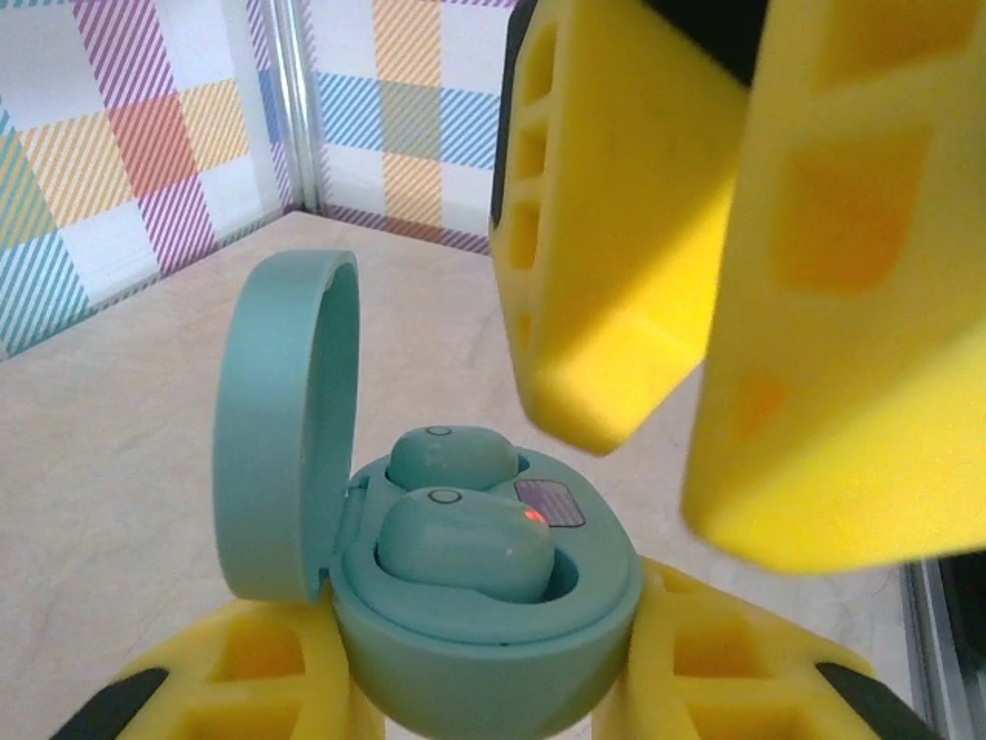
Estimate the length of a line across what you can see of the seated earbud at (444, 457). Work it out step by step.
Actual size ~ 2.0 cm
Endpoints: (390, 457), (518, 457)
Size in pixels = 518 - 390 = 128 px
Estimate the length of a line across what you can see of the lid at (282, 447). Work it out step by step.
Actual size ~ 3.6 cm
Endpoints: (273, 600), (295, 251)
Size in pixels = sqrt((295 - 273)**2 + (600 - 251)**2) = 350 px
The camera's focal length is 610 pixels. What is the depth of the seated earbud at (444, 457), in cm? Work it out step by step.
Depth = focal length * actual size / size in pixels = 610 * 2.0 / 128 = 9.5 cm
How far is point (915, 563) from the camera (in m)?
0.38
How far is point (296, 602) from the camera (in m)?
0.06
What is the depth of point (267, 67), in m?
0.75
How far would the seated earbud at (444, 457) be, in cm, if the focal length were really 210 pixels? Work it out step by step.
Depth = focal length * actual size / size in pixels = 210 * 2.0 / 128 = 3.3 cm
